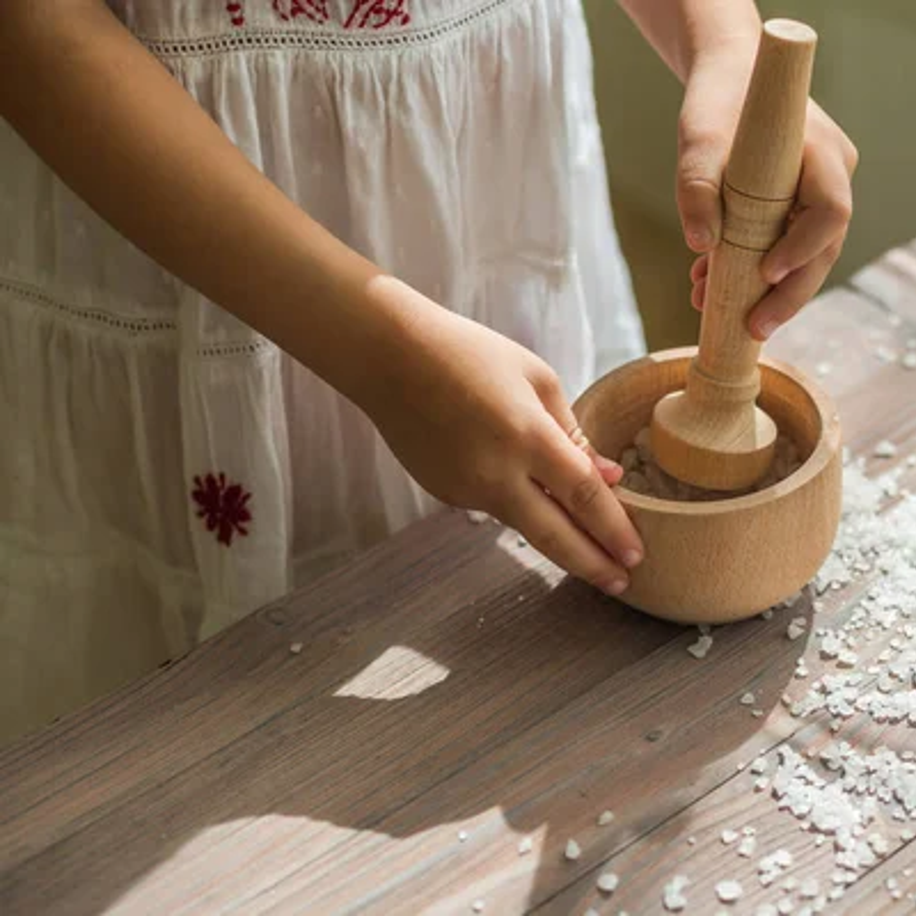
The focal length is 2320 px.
Operator: Okay, and how long is the wooden pestle located at (733, 280)? Tell me briefly.
Robot: That's around 0.184 m.
